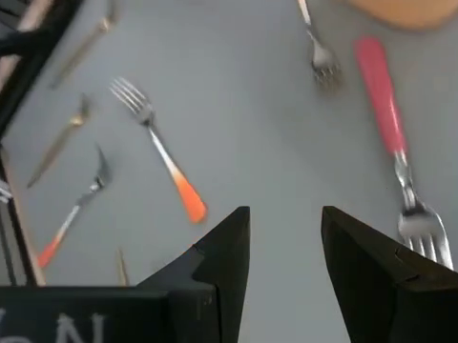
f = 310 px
**Tell me the horizontal and vertical moves to align the end effector with the red-pink-handled fork at (386, 125). I need it in inches. Tell me briefly.**
Shift it 2.9 inches to the right and 0.4 inches up.

**The orange-handled fork at (158, 147): left or right of the hand? Tell me briefly.**
Left.

